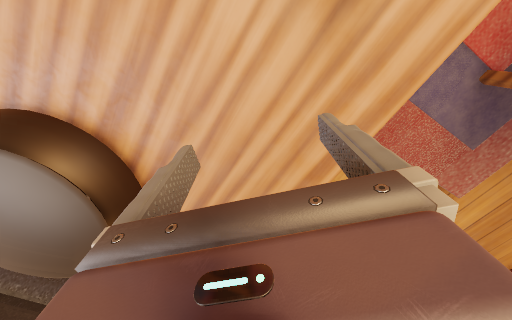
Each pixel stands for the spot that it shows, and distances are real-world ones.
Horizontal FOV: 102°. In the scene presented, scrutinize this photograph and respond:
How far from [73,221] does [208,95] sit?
0.308 metres

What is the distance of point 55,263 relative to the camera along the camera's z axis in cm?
39.8

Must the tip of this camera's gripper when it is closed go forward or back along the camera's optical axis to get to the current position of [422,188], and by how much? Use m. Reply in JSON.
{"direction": "back", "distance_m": 0.109}

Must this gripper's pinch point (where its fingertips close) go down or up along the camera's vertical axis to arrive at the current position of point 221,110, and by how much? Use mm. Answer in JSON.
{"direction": "up", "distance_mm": 68}

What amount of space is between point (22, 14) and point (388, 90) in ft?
1.789

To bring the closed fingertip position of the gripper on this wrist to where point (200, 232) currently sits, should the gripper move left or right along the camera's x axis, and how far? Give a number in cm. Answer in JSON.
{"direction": "left", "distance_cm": 1.8}

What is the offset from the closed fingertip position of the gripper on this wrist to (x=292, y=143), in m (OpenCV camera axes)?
(0.067, -0.014, 0.194)

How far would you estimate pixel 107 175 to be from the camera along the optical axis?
1.171 ft

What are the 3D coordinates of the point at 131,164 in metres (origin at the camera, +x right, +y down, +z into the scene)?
(-0.238, 0.009, 0.400)

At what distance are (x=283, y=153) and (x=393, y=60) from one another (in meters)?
0.221

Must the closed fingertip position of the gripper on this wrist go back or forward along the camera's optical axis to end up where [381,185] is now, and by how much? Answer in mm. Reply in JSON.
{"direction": "back", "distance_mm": 119}

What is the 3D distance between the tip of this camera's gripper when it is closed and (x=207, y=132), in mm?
206

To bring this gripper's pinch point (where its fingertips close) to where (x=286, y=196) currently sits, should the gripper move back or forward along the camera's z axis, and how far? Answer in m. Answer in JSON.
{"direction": "back", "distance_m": 0.112}

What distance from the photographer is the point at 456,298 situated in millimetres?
37

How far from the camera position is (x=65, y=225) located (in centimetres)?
35.2

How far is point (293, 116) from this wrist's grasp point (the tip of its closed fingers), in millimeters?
192

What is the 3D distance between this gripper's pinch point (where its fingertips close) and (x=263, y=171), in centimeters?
22.6

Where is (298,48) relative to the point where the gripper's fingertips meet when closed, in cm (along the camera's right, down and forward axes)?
(6.3, -14.9, 12.3)

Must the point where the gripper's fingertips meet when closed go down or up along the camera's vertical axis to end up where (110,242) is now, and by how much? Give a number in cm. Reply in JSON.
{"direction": "down", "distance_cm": 4.5}

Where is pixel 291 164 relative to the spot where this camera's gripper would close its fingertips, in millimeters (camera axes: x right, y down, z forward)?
(68, 24, 215)
